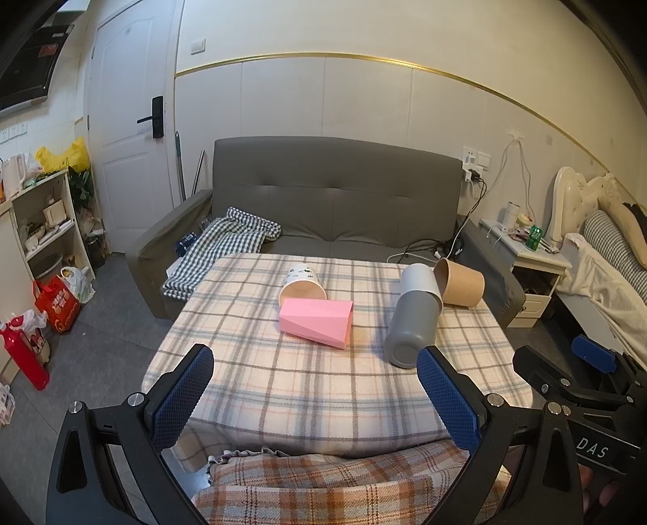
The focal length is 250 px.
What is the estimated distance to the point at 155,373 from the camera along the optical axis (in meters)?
0.249

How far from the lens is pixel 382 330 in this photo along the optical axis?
0.366m

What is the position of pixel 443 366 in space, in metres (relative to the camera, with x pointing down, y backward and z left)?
(0.038, -0.085, -0.048)

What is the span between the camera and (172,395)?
0.210 feet

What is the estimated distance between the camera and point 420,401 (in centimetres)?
25.8

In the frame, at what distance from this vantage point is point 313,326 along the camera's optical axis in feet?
1.052

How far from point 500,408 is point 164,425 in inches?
4.17

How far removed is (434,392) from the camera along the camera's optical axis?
8.6 cm

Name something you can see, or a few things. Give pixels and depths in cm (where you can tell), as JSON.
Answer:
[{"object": "white printed paper cup", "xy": [302, 282]}, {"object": "brown paper cup", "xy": [461, 287]}, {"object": "checked cloth", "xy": [218, 246]}, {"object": "plaid-covered table", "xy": [283, 388]}, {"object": "pink faceted cup", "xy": [316, 322], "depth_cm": 32.1}, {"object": "dark grey cup", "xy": [413, 329]}]

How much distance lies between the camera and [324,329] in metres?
0.318

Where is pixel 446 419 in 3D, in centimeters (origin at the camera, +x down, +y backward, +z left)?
(5.5, -7.2, -4.7)

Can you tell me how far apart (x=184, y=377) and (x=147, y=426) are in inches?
1.02

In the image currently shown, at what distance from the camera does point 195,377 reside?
8.2cm
